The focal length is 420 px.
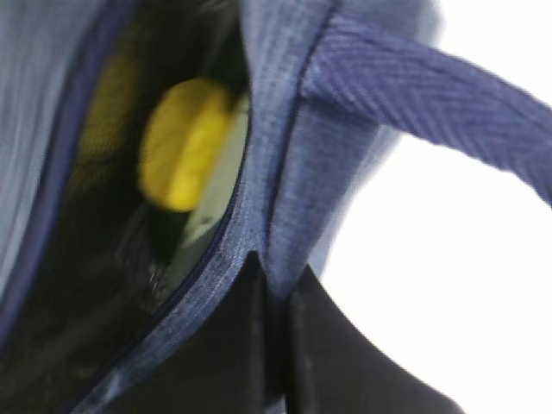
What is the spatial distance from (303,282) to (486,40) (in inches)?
7.26

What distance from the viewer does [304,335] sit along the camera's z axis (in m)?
0.078

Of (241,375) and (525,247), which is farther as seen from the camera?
(525,247)

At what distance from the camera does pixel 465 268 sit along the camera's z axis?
229mm

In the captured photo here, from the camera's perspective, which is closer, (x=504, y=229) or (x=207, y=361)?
(x=207, y=361)

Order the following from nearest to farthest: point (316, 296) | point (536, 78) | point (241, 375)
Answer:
point (241, 375)
point (316, 296)
point (536, 78)

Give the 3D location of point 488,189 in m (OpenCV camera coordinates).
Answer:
(0.108, -0.001, 0.219)

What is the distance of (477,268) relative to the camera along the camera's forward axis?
0.741ft

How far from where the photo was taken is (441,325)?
0.239 metres

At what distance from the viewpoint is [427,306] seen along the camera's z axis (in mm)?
241

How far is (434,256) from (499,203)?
0.144 feet

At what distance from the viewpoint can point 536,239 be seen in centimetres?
21.1

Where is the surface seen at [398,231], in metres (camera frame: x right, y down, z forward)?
(0.070, 0.023, 0.244)

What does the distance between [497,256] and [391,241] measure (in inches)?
2.14

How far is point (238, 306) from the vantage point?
87mm

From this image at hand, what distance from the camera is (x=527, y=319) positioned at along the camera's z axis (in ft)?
0.712

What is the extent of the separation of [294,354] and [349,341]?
11mm

